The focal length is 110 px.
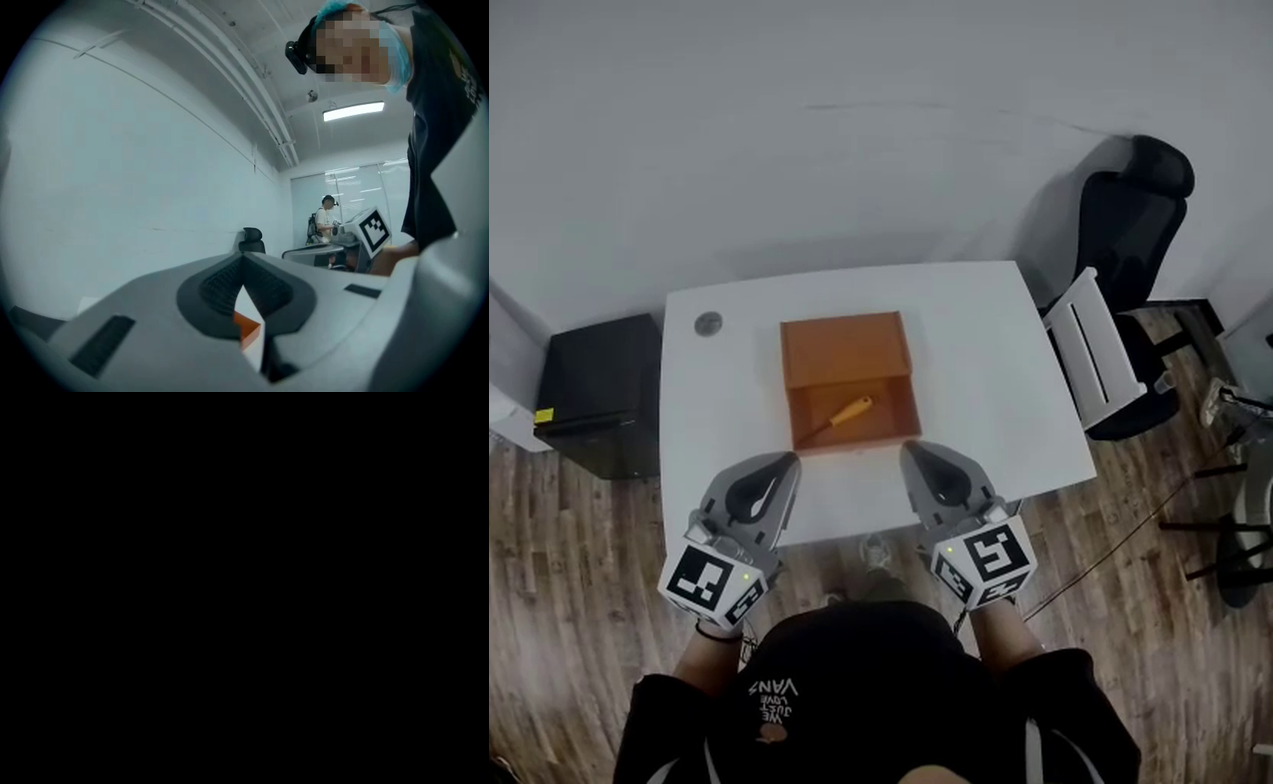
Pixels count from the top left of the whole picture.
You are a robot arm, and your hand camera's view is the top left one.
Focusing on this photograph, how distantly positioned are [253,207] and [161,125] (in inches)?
57.05

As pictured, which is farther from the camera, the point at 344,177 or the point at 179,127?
the point at 344,177

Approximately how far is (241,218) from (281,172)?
215.8 cm

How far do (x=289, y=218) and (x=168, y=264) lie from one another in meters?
2.513

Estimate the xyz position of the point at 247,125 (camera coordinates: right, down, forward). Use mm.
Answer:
(92, -1334, 1993)

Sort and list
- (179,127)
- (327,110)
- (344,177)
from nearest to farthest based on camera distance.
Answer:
1. (179,127)
2. (327,110)
3. (344,177)

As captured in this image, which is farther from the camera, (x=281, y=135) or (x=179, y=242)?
(x=281, y=135)

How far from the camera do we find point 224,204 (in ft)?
3.932

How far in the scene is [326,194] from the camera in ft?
7.424

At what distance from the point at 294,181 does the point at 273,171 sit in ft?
2.041

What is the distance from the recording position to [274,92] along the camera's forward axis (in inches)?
60.32

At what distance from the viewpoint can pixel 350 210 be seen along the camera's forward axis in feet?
6.183

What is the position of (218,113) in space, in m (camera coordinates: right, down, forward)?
(-0.335, -1.109, 1.341)

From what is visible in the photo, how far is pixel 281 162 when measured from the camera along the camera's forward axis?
10.144 ft

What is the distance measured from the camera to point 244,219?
1.445m

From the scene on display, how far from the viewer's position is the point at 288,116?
7.654 ft

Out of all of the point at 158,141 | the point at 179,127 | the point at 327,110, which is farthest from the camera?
the point at 327,110

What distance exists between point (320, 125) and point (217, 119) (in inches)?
107.12

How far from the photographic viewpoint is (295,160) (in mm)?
2655

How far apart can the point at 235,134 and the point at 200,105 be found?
638 millimetres

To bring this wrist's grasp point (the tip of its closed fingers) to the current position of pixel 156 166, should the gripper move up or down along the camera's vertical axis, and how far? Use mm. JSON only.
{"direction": "up", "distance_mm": 249}

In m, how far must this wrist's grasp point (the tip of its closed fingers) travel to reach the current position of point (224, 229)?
1.081

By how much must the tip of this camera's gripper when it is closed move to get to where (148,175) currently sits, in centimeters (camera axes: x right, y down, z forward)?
(-63.5, -18.3, 51.8)

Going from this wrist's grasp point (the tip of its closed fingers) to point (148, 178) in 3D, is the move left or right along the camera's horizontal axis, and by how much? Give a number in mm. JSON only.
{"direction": "left", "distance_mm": 633}

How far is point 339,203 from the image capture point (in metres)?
2.046

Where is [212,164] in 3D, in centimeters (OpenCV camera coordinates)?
(-30.9, -31.7, 113.3)
